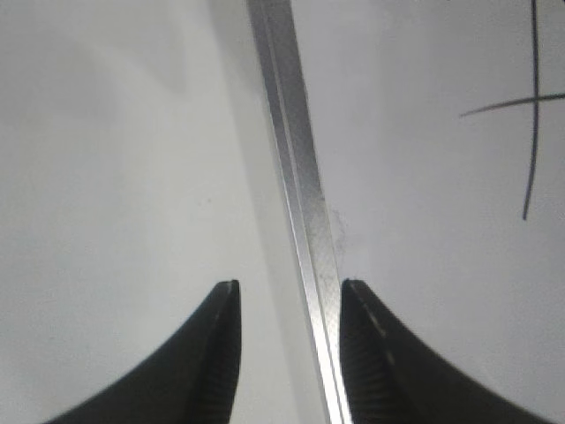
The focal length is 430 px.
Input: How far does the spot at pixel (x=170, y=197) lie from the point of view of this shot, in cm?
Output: Around 22.1 cm.
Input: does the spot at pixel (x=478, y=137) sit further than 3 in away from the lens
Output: Yes.
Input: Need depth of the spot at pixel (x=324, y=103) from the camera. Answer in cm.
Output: About 21.0 cm.
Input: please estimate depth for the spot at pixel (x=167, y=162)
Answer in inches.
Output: Depth: 8.5 in.
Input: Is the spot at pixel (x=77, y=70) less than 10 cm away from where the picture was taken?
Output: No.
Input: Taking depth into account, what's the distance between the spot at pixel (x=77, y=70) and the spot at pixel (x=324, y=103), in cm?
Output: 11.5 cm or so.
